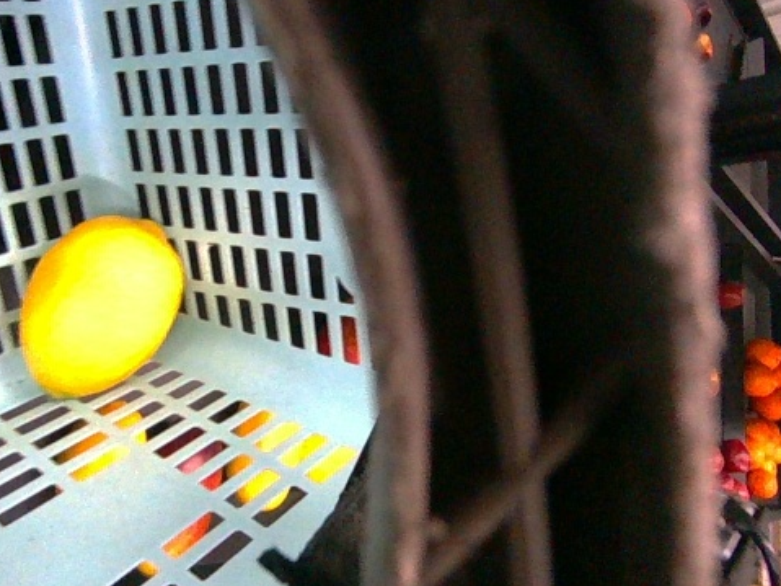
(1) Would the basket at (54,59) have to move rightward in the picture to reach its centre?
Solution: Yes.
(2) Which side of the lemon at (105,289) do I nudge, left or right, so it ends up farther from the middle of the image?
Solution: Right.
